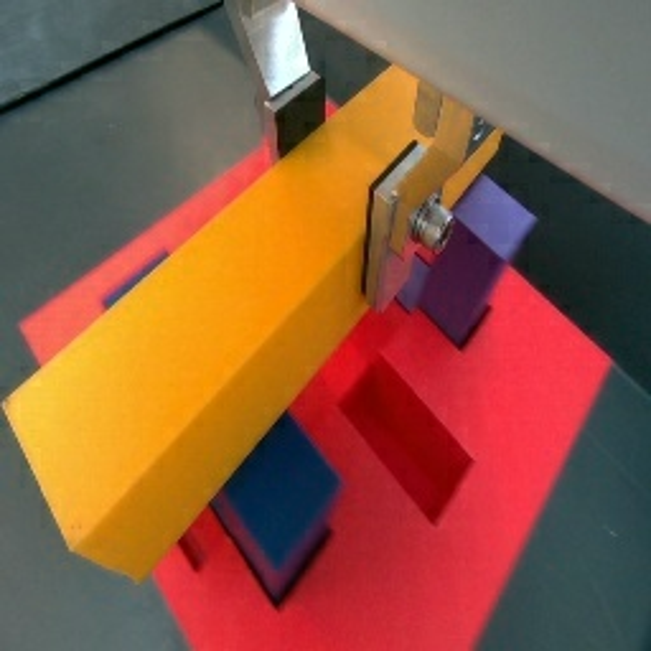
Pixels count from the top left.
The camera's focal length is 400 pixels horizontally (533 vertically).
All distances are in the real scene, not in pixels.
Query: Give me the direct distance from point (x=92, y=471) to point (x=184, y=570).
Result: 9.5 cm
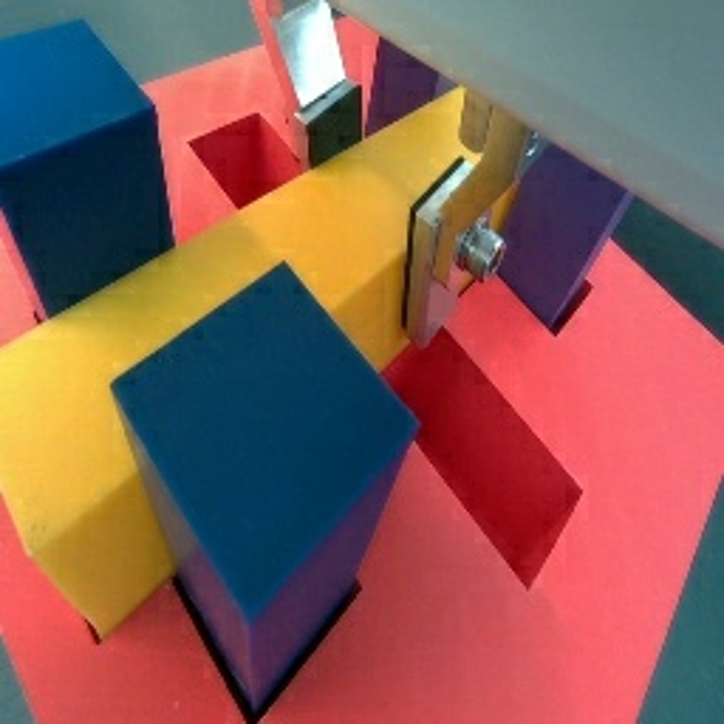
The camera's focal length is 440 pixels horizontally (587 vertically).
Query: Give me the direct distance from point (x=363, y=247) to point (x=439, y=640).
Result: 7.5 cm
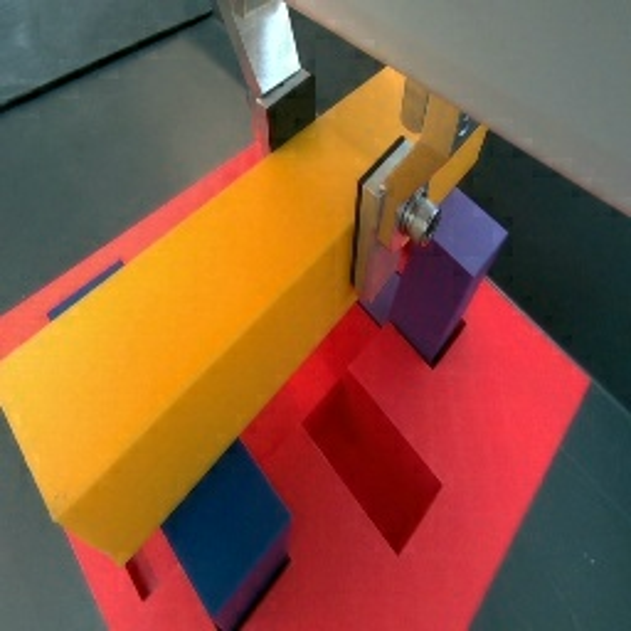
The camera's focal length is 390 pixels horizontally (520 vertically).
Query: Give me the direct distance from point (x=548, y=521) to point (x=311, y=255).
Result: 21.6 cm
